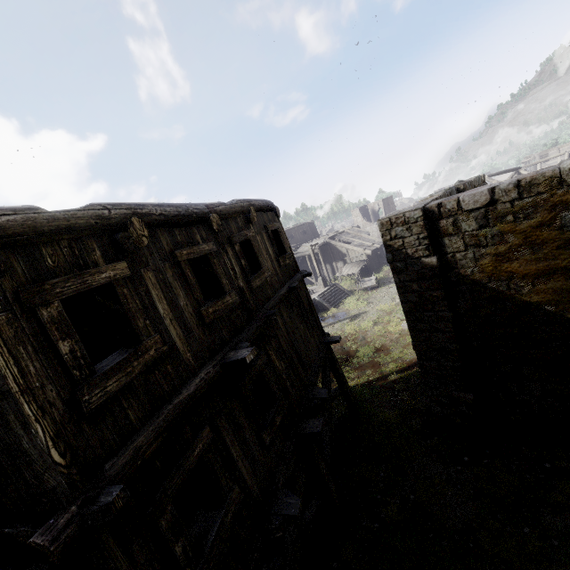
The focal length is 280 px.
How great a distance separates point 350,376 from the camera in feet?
53.4

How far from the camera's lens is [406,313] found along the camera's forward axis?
29.1ft

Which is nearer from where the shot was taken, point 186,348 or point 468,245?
point 186,348

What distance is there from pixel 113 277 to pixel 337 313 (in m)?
23.3

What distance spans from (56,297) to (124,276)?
90 cm

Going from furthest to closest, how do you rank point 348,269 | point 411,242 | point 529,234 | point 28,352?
1. point 348,269
2. point 411,242
3. point 529,234
4. point 28,352

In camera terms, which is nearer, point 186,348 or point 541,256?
point 186,348

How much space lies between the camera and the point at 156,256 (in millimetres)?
4668

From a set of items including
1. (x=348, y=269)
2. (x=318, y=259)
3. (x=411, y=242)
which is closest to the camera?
(x=411, y=242)

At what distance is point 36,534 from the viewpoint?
2.40 meters

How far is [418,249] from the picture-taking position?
313 inches

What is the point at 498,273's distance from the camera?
23.4 ft

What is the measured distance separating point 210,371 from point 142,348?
1.29 meters

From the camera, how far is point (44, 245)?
3.20 meters

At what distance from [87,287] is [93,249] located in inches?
22.9

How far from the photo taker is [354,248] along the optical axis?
36250mm

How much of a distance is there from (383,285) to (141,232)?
90.8ft

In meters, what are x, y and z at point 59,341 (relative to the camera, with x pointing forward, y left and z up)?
(2.99, 2.37, -0.59)

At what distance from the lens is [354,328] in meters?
21.2

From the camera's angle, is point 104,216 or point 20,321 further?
point 104,216

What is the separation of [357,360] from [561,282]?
41.0 feet

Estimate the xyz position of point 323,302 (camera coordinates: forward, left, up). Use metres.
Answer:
(27.47, -3.73, -1.67)

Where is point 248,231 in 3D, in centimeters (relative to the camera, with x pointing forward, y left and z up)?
(782, 99, 148)
